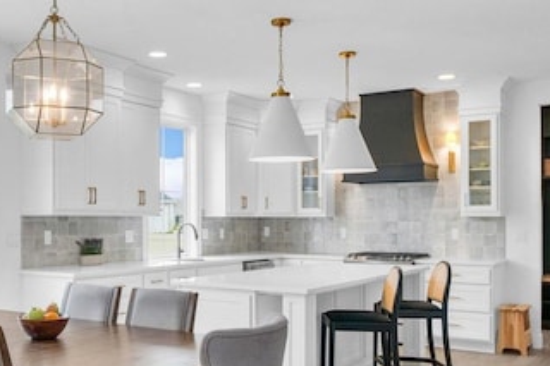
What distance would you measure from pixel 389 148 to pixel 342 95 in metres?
0.80

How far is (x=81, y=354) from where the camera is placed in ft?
8.58

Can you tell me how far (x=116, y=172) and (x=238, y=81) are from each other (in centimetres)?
161

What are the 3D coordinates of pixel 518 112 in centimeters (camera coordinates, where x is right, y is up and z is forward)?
(230, 66, 712)

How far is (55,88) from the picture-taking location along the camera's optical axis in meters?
2.89

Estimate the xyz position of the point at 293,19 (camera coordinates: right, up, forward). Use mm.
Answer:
(104, 1045, 4599)

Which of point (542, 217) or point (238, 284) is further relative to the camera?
point (542, 217)

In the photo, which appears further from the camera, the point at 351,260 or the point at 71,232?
the point at 351,260

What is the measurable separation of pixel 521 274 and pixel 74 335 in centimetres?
515

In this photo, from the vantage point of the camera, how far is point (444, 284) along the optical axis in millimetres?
5108

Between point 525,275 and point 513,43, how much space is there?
253cm

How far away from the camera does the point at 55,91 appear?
9.48 ft

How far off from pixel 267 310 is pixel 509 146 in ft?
12.7

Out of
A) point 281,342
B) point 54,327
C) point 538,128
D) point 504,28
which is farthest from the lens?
point 538,128

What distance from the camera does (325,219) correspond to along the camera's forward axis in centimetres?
803

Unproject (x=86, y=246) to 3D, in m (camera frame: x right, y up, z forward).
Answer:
(-1.55, -0.52, 5.60)

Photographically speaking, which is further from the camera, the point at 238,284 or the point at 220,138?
the point at 220,138

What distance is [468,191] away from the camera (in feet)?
23.3

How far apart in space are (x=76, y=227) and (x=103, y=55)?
144 cm

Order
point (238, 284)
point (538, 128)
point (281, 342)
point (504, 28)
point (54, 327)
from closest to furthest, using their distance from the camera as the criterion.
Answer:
1. point (281, 342)
2. point (54, 327)
3. point (238, 284)
4. point (504, 28)
5. point (538, 128)

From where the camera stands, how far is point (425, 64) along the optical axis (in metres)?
6.07

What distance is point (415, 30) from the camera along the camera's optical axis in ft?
16.3

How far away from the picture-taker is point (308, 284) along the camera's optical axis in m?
4.20
